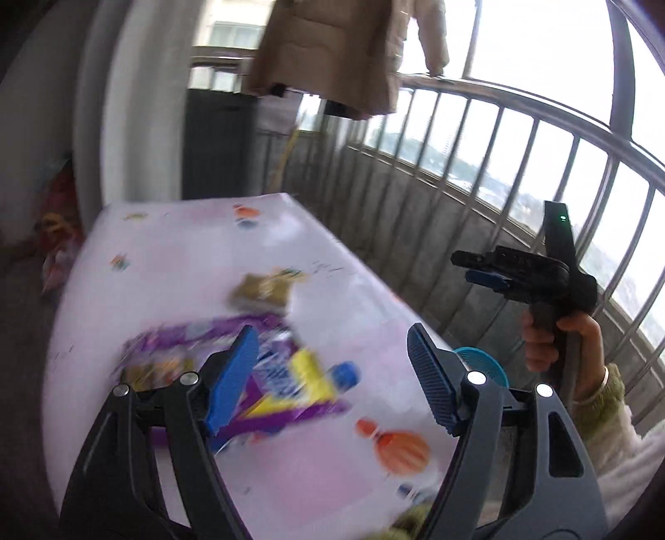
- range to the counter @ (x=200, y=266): 0.393 m
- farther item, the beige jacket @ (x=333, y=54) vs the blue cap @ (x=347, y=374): the beige jacket
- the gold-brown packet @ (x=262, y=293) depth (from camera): 0.355 m
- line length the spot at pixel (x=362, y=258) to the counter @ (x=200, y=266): 1.215 m
